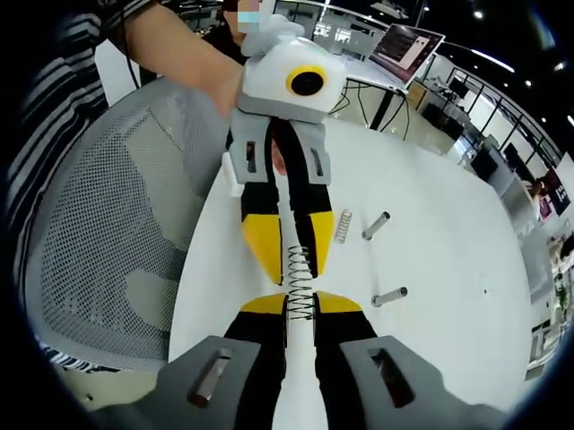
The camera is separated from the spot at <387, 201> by 32.3 centimeters.
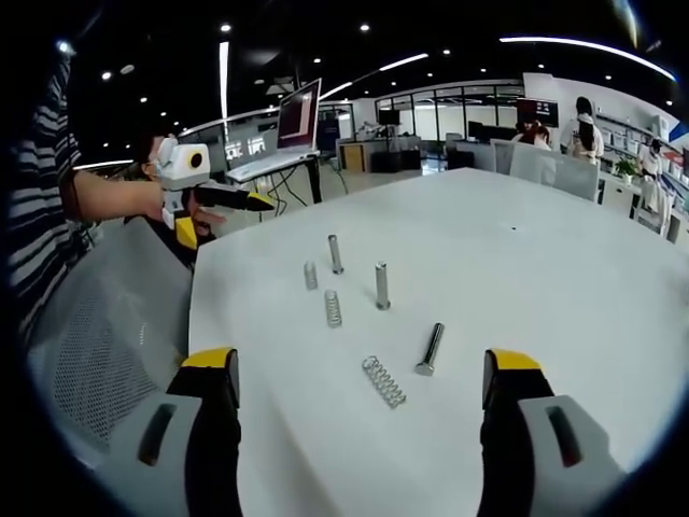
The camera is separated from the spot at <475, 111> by 393.5 centimeters.
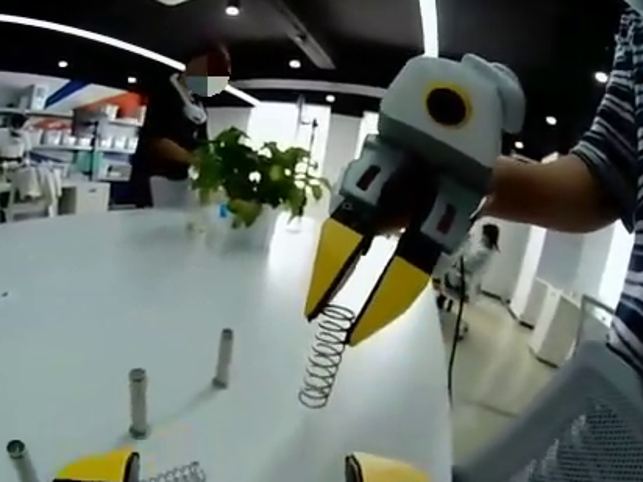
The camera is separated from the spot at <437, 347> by 49.2 centimeters.
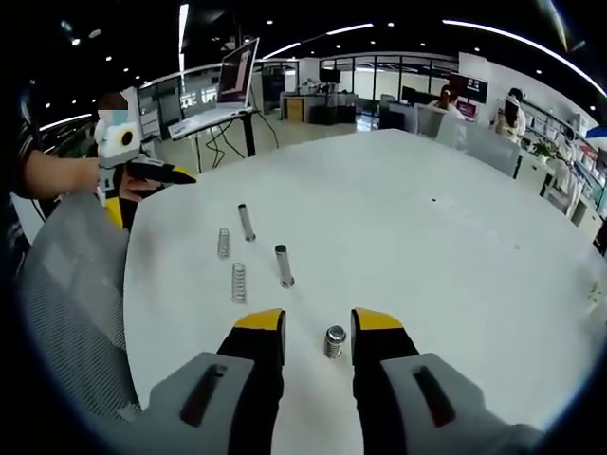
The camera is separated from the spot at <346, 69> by 432.0 centimeters.
